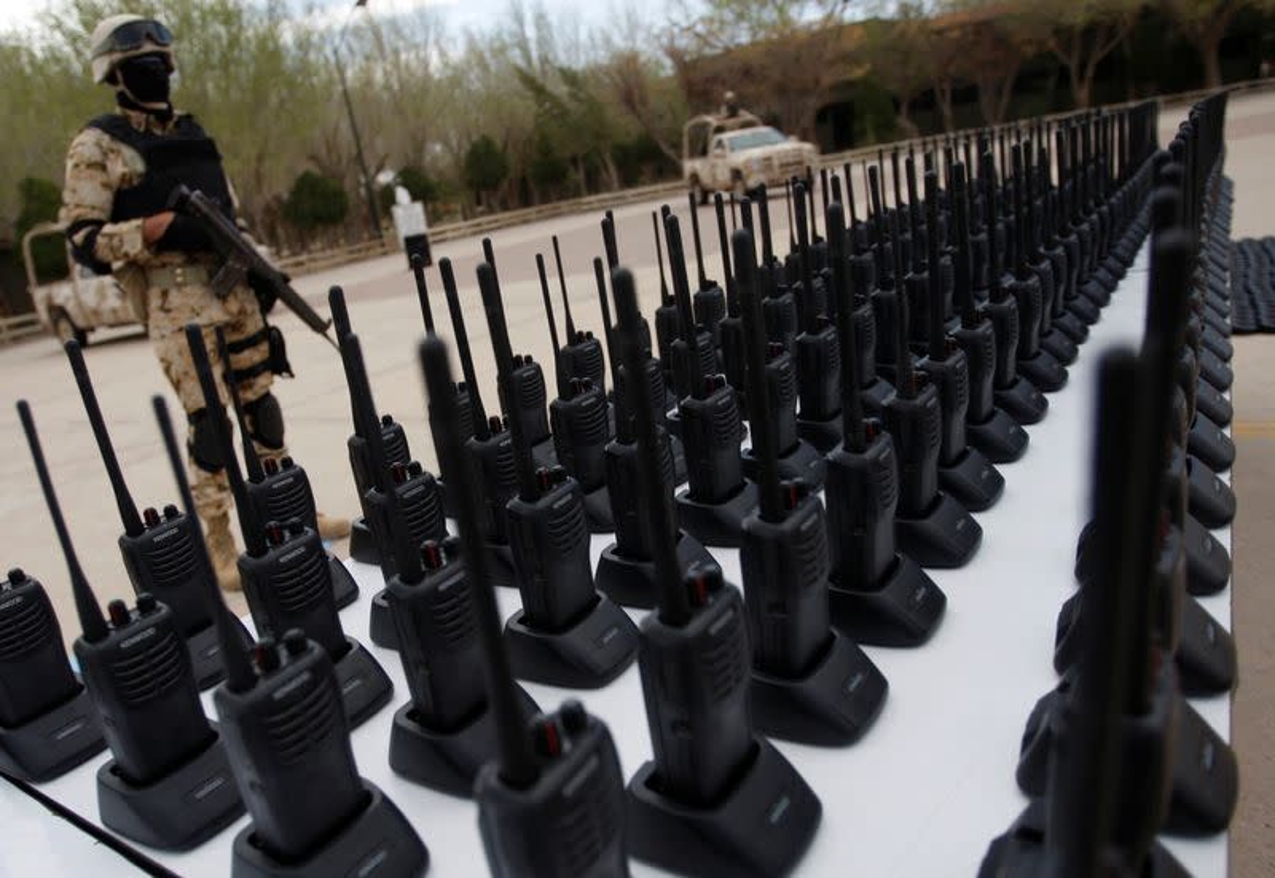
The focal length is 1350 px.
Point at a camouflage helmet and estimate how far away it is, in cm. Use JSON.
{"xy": [126, 43], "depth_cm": 405.6}
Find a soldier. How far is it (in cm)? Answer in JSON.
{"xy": [171, 258], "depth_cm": 444.8}
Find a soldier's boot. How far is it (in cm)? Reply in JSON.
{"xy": [223, 553], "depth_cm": 450.6}
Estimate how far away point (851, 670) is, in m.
2.25
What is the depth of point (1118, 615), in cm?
175.2
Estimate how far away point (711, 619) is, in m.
2.04
